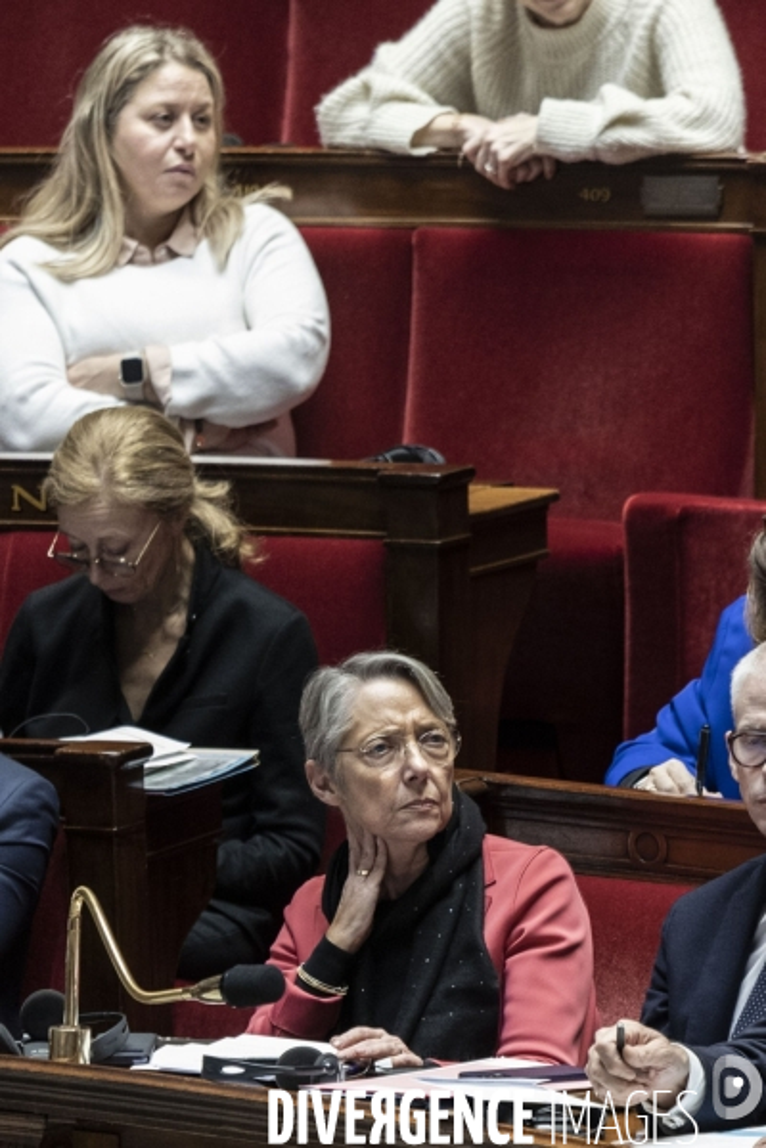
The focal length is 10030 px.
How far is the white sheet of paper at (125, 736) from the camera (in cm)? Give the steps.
Edges: (60, 737), (190, 746)
Physical size parallel to the image plane ~ 18.1 cm
Apparent size = sqrt((190 - 60)**2 + (746 - 737)**2) = 130 px
Distance = focal length * physical size / apparent size = 10030 * 18.1 / 130 = 1396.5 cm
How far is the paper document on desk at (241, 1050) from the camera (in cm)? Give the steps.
Edges: (133, 1069), (327, 1043)
Physical size parallel to the image plane ~ 25.4 cm
Apparent size = sqrt((327 - 133)**2 + (1069 - 1043)**2) = 196 px
Distance = focal length * physical size / apparent size = 10030 * 25.4 / 196 = 1299.8 cm
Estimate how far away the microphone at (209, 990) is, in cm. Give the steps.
Edges: (65, 977), (284, 979)
Physical size parallel to the image plane ~ 28.2 cm
Apparent size = sqrt((284 - 65)**2 + (979 - 977)**2) = 219 px
Distance = focal length * physical size / apparent size = 10030 * 28.2 / 219 = 1291.5 cm
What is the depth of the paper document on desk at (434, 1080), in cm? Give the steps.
Edges: (311, 1087), (588, 1080)
Physical size parallel to the image plane ~ 35.3 cm
Apparent size = sqrt((588 - 311)**2 + (1087 - 1080)**2) = 277 px
Distance = focal length * physical size / apparent size = 10030 * 35.3 / 277 = 1278.2 cm
